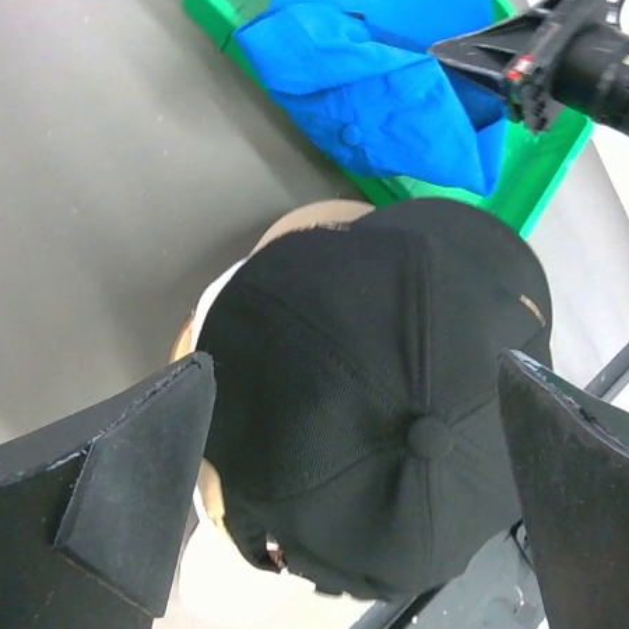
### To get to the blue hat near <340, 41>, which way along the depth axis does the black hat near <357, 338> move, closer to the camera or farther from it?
farther

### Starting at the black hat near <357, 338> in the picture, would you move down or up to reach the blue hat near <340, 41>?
up

